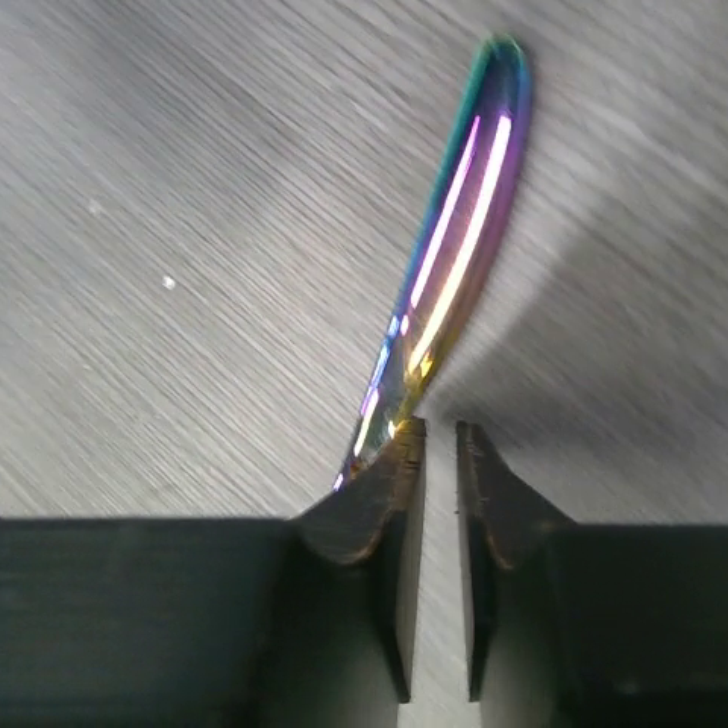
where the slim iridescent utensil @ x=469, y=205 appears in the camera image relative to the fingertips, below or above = above
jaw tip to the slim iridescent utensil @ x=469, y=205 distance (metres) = 0.056
